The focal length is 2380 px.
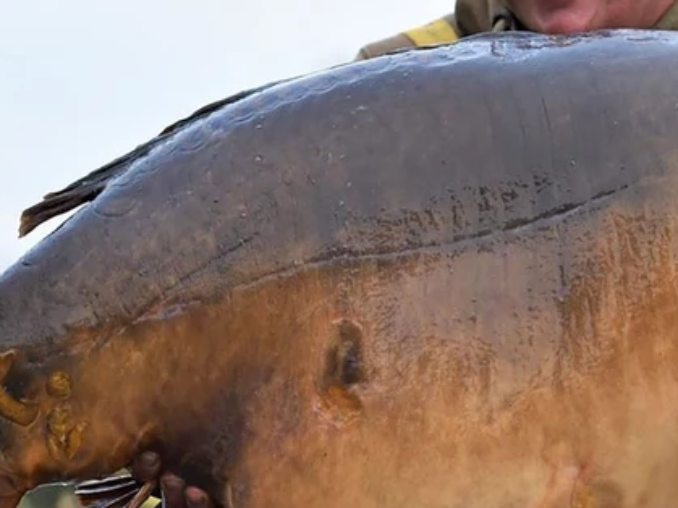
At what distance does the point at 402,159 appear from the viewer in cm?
359

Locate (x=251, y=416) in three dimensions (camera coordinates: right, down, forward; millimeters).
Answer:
(-130, 243, 3550)

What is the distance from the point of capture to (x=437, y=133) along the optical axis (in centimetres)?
361

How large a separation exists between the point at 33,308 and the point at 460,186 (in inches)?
26.3

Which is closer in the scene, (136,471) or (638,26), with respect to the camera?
(136,471)

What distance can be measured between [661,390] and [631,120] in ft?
1.38

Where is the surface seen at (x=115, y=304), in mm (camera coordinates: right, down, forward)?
(-333, 76, 3554)

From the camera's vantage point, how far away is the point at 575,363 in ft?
11.4

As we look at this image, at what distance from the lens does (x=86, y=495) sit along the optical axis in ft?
13.1

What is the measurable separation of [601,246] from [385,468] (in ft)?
1.50

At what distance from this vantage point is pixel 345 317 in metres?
3.51

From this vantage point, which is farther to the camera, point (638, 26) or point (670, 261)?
point (638, 26)

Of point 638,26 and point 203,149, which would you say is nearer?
point 203,149

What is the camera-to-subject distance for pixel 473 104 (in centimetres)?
364

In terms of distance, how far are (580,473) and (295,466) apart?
1.38 ft

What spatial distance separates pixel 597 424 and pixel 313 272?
0.48 meters

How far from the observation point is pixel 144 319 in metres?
3.55

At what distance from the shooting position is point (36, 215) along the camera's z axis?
3.78 meters

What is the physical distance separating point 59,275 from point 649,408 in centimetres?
90

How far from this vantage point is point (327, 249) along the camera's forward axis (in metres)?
3.54

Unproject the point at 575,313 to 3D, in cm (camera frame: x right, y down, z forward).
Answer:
(35, 9, 348)
